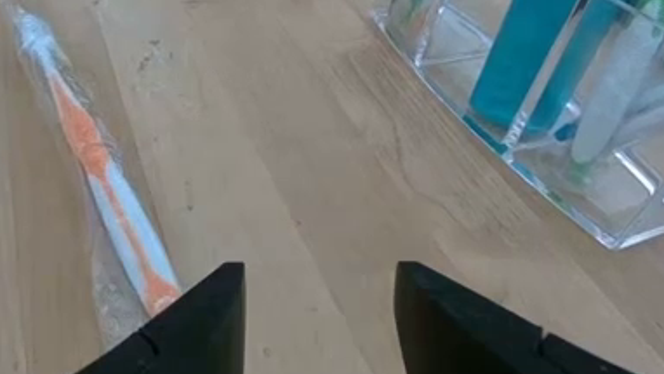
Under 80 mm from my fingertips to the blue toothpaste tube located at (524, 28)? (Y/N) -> N.
